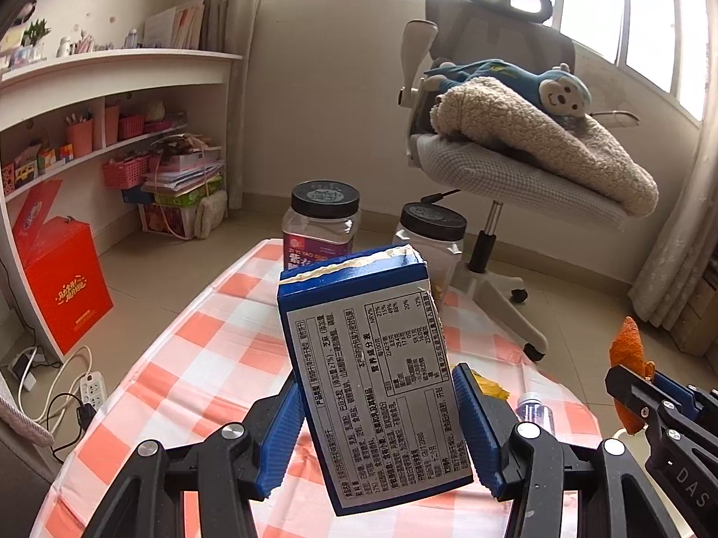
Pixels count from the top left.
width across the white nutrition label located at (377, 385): 5.1 cm
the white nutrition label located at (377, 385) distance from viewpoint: 10.1 cm
